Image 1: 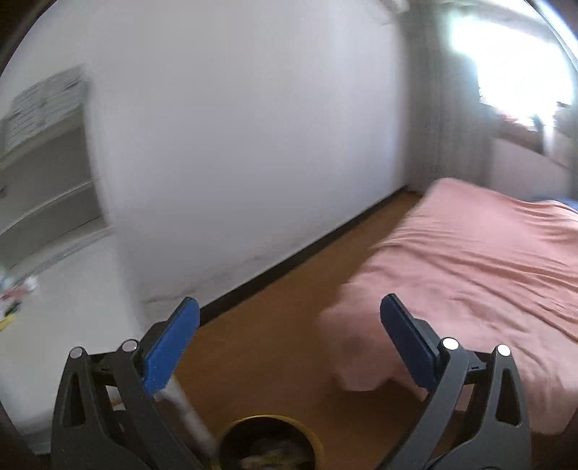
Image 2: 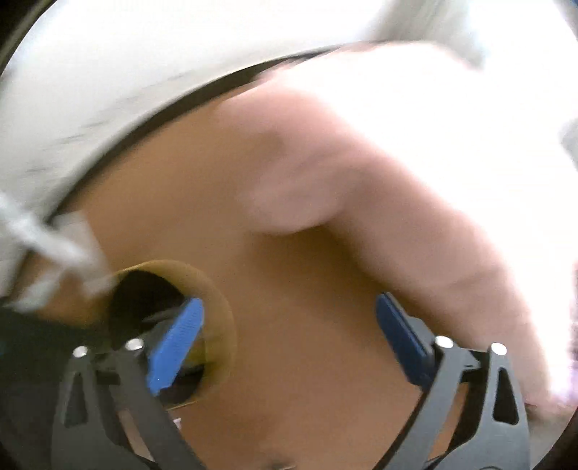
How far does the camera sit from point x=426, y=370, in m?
0.06 metres

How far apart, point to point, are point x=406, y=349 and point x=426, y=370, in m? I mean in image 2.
0.02 metres

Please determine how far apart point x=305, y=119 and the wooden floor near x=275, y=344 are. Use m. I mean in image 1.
1.10 metres

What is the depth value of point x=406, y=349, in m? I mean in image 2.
0.08 metres

